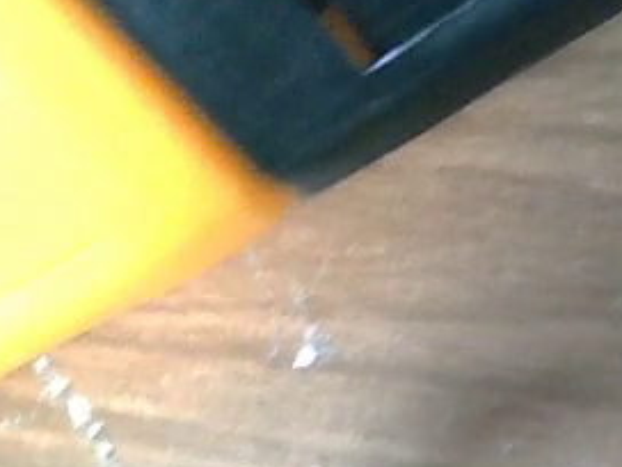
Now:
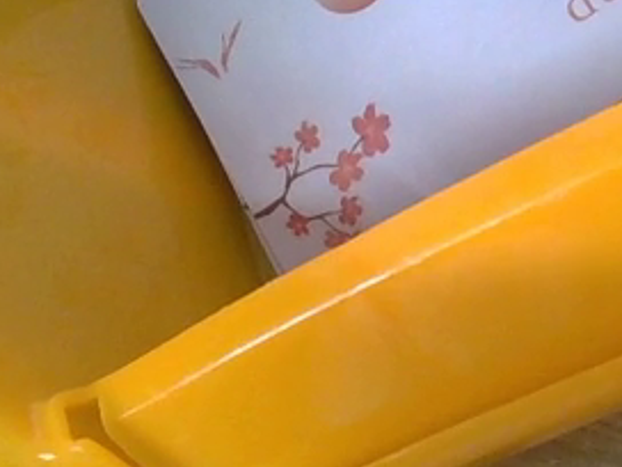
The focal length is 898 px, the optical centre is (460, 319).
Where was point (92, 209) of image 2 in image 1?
out of view
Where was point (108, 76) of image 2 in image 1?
out of view
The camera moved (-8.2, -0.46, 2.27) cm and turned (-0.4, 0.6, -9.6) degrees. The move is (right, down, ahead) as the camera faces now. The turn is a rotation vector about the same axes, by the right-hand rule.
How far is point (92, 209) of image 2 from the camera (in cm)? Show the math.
Same point in image 1: out of view, so can't triangulate
Depth ≈ 9.3 cm
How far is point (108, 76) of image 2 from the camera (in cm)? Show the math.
Same point in image 1: out of view, so can't triangulate
Depth ≈ 10.4 cm
